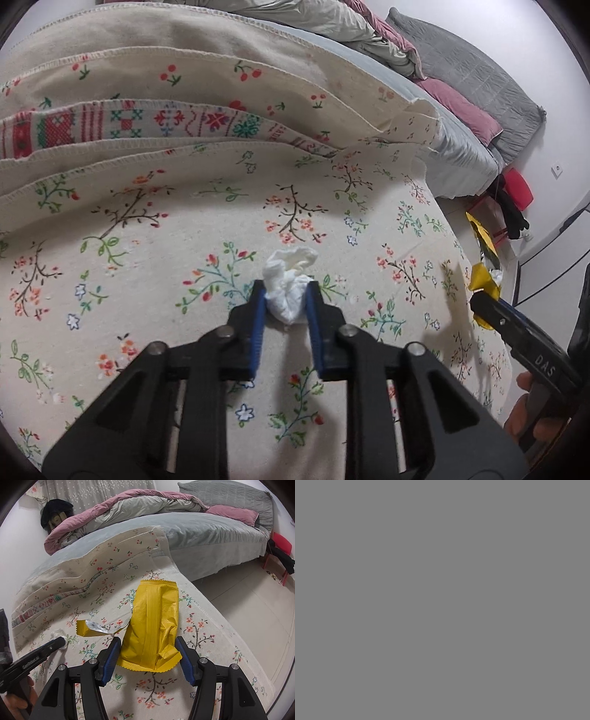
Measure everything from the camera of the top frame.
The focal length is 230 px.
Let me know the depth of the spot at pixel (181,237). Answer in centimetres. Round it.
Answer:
13 centimetres
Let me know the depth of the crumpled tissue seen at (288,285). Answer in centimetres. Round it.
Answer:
12 centimetres
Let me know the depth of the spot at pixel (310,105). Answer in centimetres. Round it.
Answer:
14 centimetres
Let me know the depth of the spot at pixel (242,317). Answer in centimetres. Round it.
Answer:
9 centimetres
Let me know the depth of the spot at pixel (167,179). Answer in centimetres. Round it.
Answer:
13 centimetres
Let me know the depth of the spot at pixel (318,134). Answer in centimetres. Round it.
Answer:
16 centimetres
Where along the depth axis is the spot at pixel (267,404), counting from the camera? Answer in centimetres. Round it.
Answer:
9 centimetres
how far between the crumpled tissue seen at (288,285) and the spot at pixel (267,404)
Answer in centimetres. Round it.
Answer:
7 centimetres
